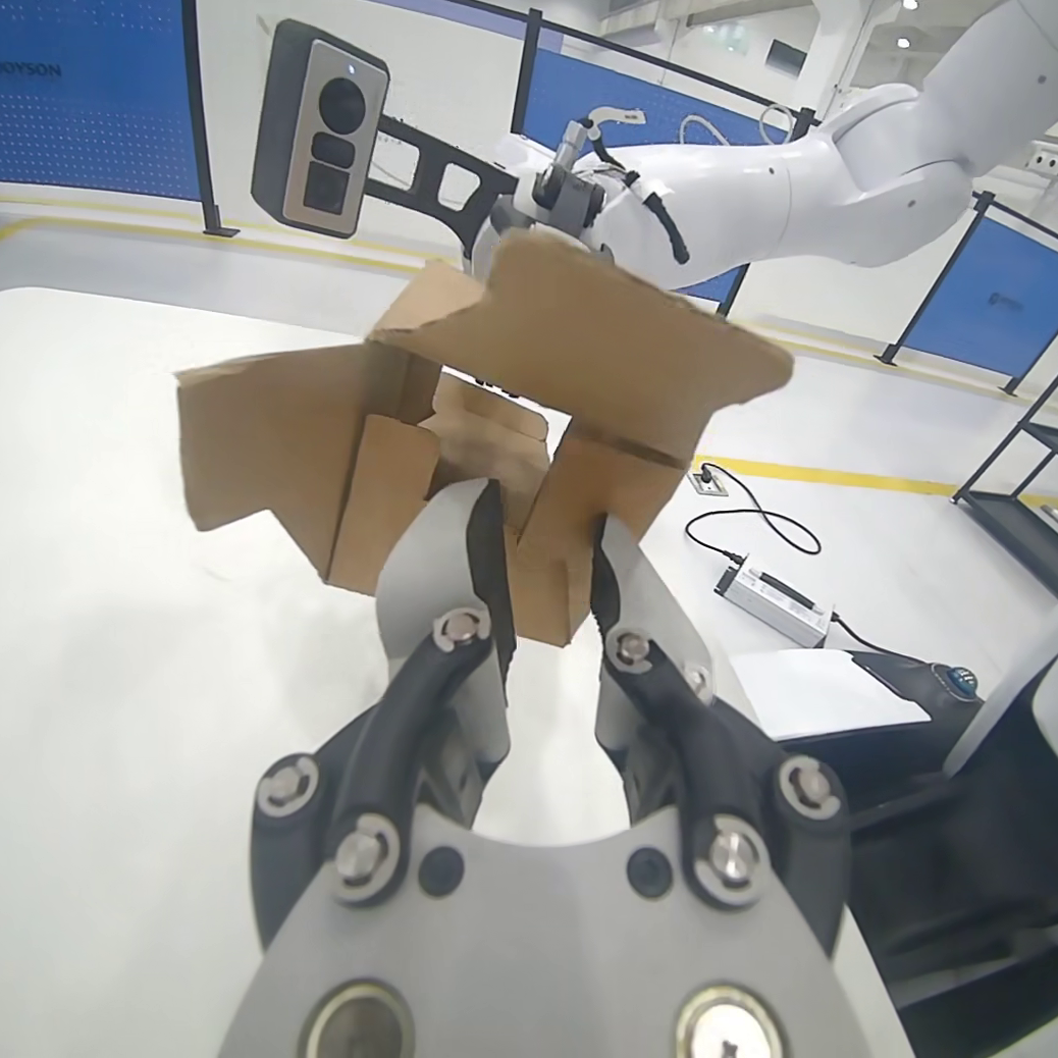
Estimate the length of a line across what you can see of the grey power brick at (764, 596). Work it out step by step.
Real size ≈ 27.5 cm
Edge pixels: (726, 571), (825, 637)
Size in pixels = √((825 - 726)² + (637 - 571)²) = 119 px
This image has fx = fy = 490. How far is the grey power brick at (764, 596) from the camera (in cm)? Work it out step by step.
Depth = focal length × real size / size in pixels = 490 × 27.5 / 119 = 113.2 cm
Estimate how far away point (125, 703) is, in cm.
19.7
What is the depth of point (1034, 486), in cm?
222.1
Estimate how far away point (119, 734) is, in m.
0.19
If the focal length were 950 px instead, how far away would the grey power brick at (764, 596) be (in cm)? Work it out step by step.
Depth = focal length × real size / size in pixels = 950 × 27.5 / 119 = 219.5 cm
